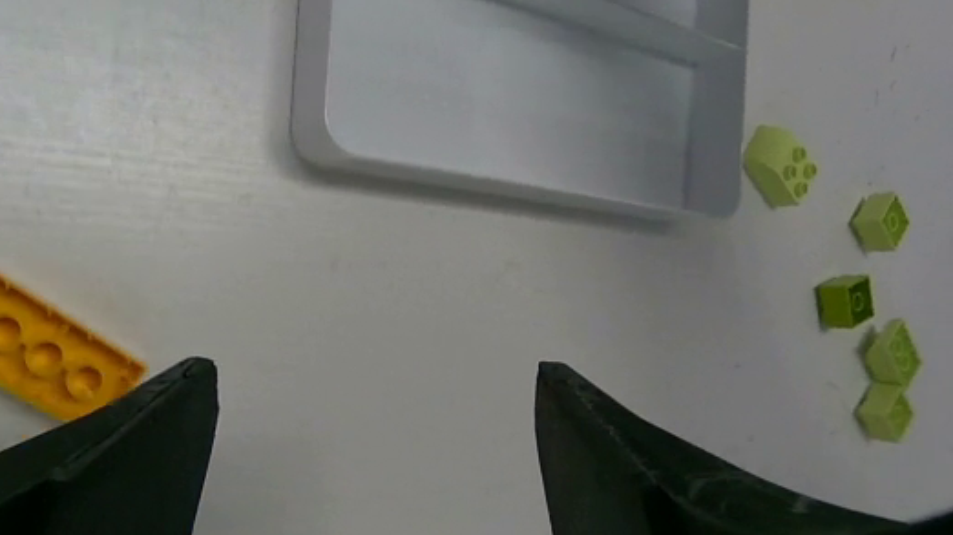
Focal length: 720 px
**Within the frame, could more equal-width items be lined up side by side to the left of the orange lego located at (4,335) than to its right?
[A] no
[B] yes**
A

**Suppose a robot must pull the orange lego located at (4,335), not push it, so it lines up with the image centre. Which side of the orange lego located at (4,335) should the gripper hold, left or right?
[A] left
[B] right**
B

